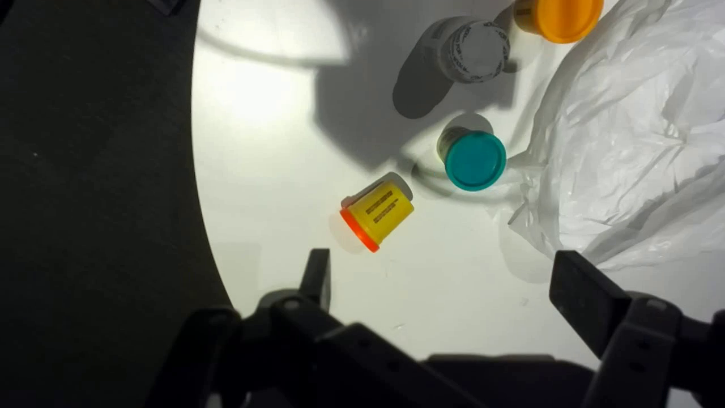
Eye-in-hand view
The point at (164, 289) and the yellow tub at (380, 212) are 113.6 cm apart.
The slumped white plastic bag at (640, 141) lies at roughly 39.7 cm from the camera.
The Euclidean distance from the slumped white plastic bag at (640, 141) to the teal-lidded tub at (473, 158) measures 18.1 cm.
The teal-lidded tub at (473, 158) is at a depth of 34.7 cm.
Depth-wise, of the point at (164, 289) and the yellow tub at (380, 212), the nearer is the yellow tub at (380, 212).
